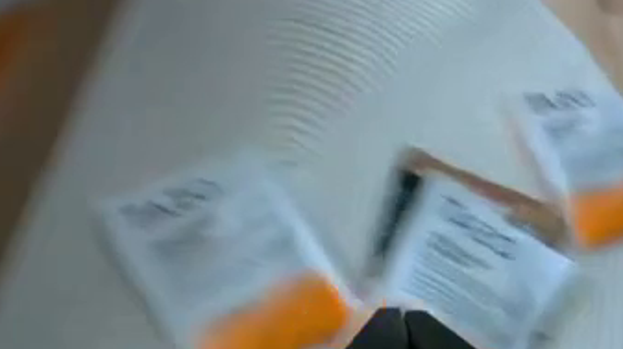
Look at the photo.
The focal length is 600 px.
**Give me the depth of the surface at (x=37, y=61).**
20.8 centimetres

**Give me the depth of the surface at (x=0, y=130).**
19.2 centimetres

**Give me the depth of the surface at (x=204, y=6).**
28.7 centimetres

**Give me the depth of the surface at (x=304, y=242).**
23.4 centimetres

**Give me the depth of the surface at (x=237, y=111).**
26.0 centimetres

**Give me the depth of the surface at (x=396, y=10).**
31.2 centimetres

